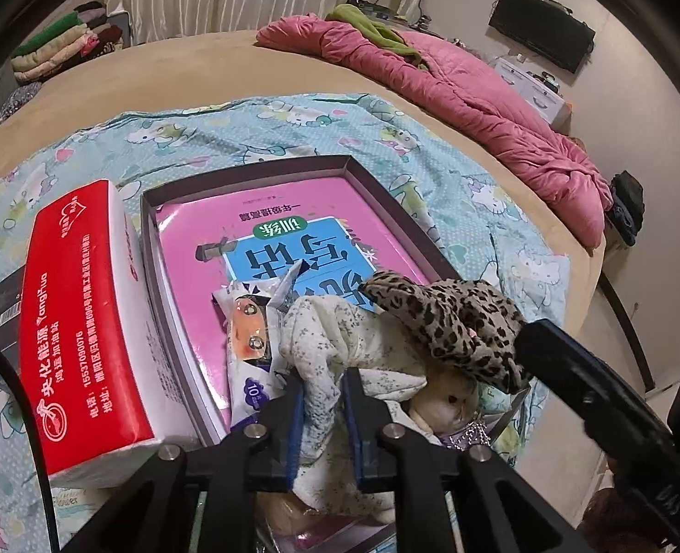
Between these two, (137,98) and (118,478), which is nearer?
(118,478)

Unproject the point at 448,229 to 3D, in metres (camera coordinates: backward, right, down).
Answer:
(-0.320, 0.130, -0.058)

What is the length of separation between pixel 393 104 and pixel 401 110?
3.1 cm

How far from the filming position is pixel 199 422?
12.5cm

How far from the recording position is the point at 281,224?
25.4 centimetres

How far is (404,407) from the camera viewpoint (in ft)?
0.462

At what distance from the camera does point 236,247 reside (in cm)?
22.5

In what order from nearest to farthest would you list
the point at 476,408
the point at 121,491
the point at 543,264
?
the point at 121,491
the point at 476,408
the point at 543,264

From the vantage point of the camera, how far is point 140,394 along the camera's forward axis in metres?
0.082

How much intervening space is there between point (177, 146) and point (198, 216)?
0.173 metres

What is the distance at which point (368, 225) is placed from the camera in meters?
0.287

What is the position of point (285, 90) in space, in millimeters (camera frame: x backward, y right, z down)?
(-492, -108, -395)

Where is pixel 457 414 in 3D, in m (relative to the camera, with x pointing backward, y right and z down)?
(-0.135, 0.067, 0.075)

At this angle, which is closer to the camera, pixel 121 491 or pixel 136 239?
pixel 121 491

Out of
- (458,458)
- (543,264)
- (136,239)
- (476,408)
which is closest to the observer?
(458,458)

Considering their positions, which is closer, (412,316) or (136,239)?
(412,316)

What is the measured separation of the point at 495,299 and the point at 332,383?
4.51 inches

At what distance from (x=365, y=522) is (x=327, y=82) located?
780mm

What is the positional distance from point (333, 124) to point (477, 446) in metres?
0.474

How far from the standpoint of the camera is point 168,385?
111 millimetres

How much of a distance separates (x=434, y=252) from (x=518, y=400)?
0.505ft

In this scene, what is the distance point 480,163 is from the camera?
0.509 metres

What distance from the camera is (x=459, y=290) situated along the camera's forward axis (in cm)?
16.1
